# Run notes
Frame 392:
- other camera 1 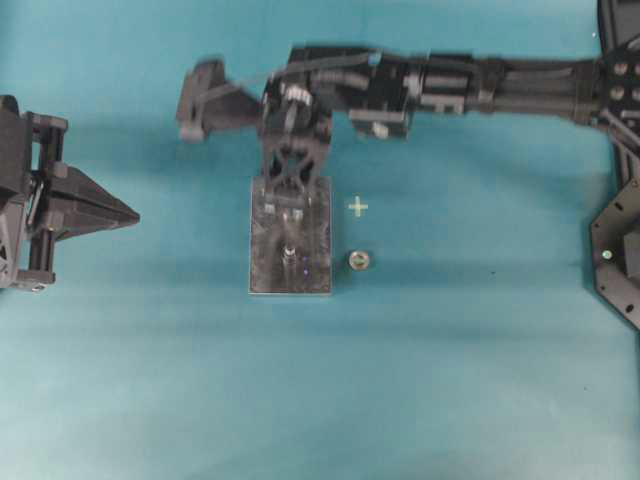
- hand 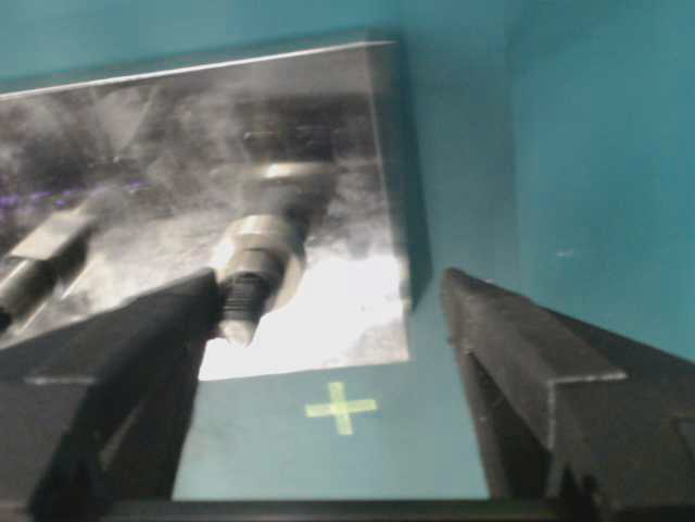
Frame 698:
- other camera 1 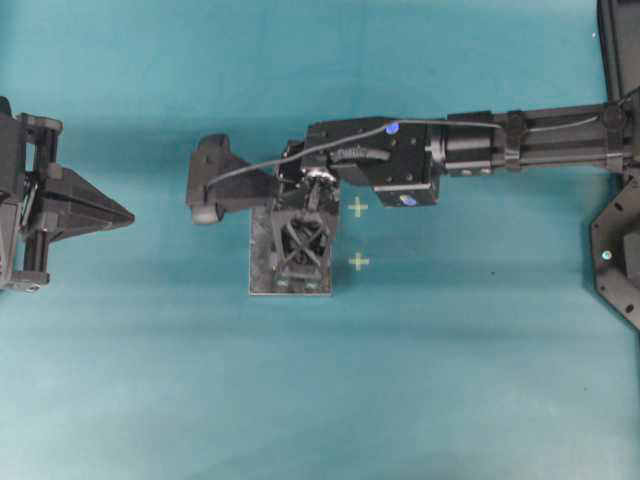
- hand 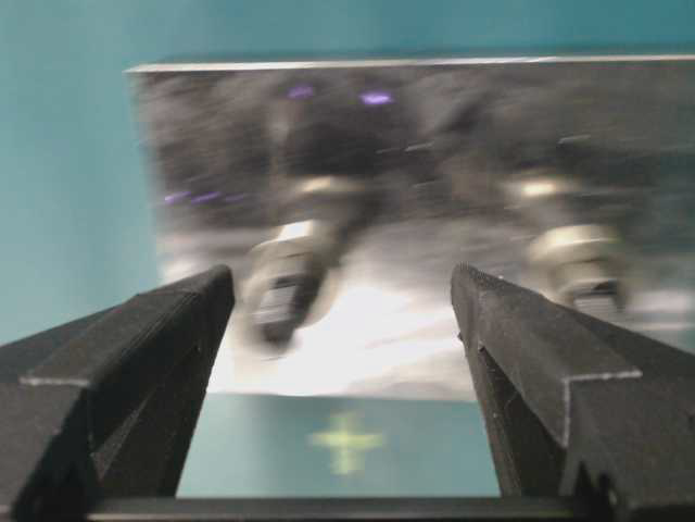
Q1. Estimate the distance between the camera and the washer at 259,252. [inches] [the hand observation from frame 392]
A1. 7.1

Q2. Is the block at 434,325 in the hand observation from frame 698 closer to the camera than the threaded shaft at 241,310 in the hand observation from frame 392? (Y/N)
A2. N

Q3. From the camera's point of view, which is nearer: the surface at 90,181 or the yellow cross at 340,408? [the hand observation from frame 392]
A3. surface at 90,181

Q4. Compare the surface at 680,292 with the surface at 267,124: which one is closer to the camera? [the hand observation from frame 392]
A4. surface at 267,124

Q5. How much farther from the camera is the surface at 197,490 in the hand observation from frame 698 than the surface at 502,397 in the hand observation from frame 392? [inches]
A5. 5.7

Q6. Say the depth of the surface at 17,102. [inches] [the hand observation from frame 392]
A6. 7.7

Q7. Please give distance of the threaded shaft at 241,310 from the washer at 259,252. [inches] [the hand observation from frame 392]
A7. 0.9

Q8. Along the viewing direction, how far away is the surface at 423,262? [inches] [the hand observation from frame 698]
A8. 7.9

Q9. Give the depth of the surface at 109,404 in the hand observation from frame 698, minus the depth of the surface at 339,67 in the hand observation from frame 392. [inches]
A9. -3.4

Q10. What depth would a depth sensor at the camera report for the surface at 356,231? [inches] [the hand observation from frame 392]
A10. 8.1

